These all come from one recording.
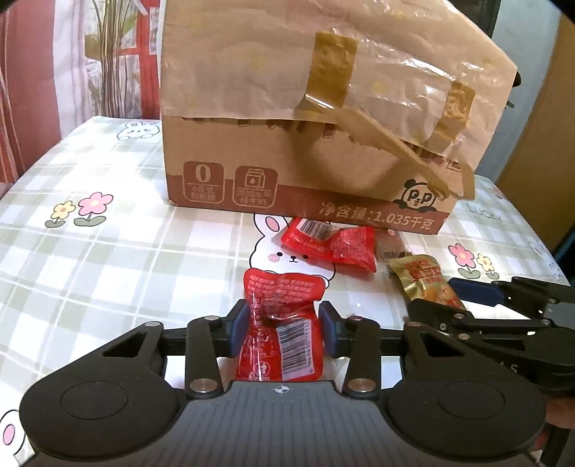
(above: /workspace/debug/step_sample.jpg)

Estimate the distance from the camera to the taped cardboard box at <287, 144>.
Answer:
About 19.6 centimeters.
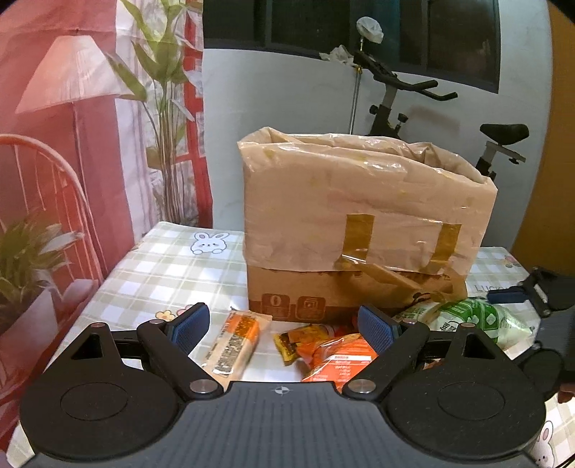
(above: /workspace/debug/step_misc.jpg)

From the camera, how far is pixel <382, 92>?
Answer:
Looks like 142.7 centimeters.
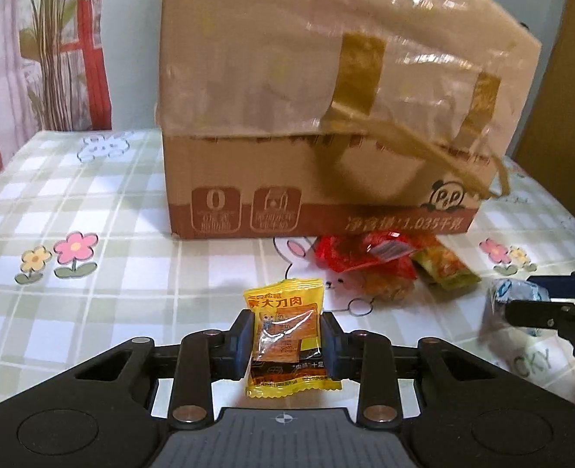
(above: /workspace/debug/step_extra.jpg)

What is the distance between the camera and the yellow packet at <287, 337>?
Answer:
The depth is 14.0 centimeters.
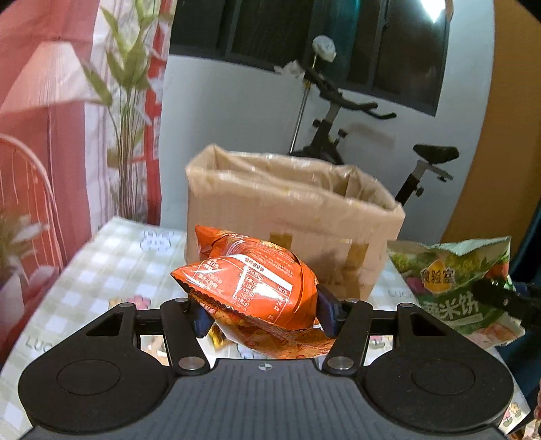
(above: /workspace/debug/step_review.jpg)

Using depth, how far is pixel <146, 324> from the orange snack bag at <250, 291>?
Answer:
It comes to 4.8 centimeters.
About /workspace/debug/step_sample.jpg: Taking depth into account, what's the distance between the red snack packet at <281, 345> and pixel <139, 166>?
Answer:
Somewhere around 26.8 centimeters.
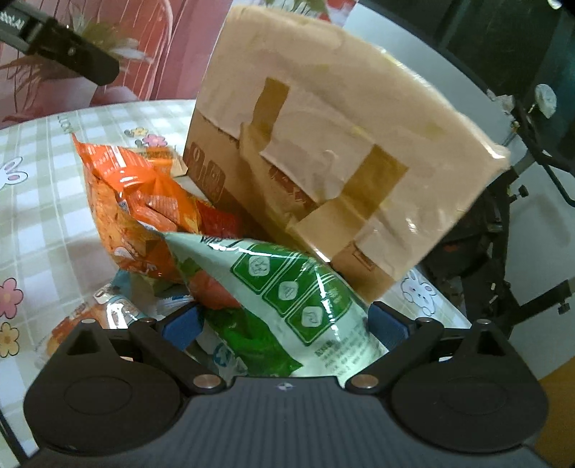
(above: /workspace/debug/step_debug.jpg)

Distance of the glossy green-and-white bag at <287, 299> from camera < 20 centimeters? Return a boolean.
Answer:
true
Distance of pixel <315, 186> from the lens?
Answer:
Pixel <315, 186> sits about 20.5 centimeters away.
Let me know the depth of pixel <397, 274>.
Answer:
Close to 18.5 centimeters.
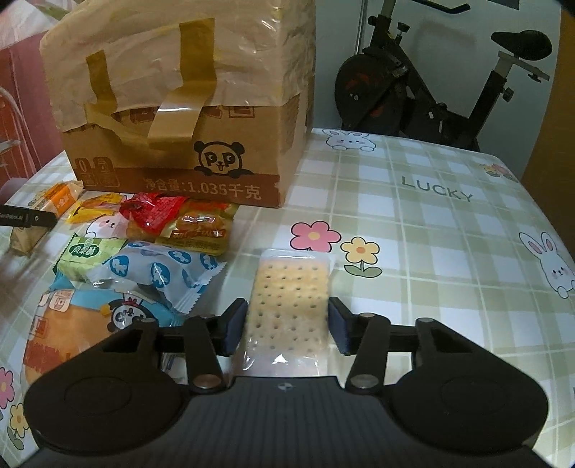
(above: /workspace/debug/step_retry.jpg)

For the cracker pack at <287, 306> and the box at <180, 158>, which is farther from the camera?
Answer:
The box, it's more distant.
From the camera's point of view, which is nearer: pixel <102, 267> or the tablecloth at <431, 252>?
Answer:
Going with pixel <102, 267>.
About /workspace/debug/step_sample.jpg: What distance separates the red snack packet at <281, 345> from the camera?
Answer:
Depth: 13.1 centimeters.
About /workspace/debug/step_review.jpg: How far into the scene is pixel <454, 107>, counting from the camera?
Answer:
97.6 centimeters or so.
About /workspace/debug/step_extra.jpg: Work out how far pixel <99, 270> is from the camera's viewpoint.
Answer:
Around 21.5 centimeters.
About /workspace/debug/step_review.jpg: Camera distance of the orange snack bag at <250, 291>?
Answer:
It's 11.2 centimeters away.
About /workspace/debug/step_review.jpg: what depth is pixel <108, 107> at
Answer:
Its depth is about 46.3 centimeters.
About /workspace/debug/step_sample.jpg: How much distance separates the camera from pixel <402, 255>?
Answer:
24.4 centimeters, roughly.
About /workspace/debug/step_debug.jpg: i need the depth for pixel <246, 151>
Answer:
About 24.3 centimeters from the camera.
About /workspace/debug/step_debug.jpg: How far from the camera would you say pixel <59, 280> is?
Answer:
It's roughly 16.9 centimeters from the lens.
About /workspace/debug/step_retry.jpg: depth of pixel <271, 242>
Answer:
Estimated at 21.4 centimeters.
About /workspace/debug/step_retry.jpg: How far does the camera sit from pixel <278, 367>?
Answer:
10.7 centimeters, roughly.
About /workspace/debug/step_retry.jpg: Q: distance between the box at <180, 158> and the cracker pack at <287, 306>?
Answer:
My estimate is 16.9 centimeters.
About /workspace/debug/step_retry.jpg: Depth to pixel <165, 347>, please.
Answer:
Around 8.0 centimeters.
